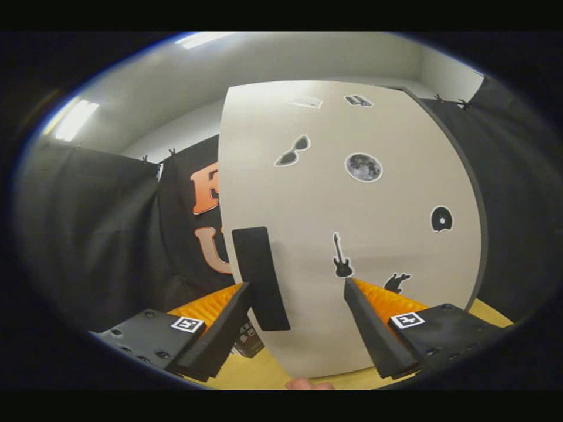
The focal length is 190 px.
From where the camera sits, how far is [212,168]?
97.2cm

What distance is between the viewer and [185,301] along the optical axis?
3.124 ft

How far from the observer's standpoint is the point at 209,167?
3.219 ft

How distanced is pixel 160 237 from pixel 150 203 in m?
0.271

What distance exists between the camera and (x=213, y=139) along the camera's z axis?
1.024 metres

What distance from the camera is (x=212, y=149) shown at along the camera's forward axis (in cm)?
100.6

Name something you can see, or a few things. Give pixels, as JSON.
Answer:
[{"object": "small dark packet", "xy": [248, 344]}, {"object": "long black handle", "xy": [260, 278]}]

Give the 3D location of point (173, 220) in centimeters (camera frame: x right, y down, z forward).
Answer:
(-66.3, 5.6, 104.2)

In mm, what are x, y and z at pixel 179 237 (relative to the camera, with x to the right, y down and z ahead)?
(-604, 172, 1014)

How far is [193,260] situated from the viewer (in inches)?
38.07

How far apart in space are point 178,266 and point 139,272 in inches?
10.90

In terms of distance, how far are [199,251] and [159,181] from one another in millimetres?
658

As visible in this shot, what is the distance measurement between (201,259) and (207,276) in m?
0.110

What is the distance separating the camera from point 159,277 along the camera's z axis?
3.149 ft

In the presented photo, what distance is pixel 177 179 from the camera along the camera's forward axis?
3.539 feet
